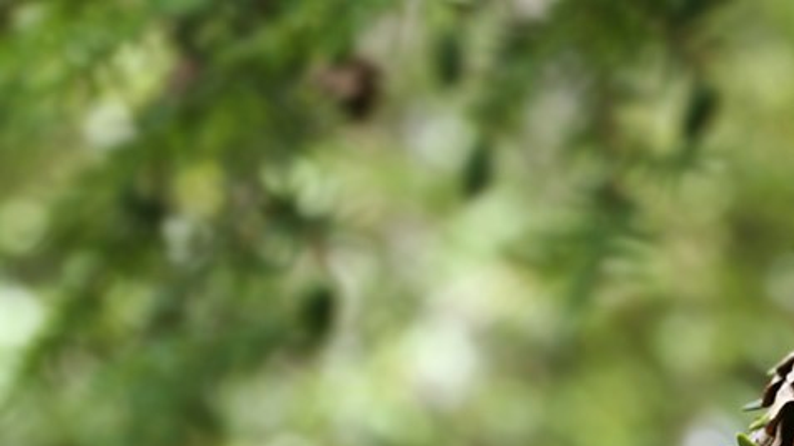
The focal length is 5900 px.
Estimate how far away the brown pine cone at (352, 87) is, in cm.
191.2
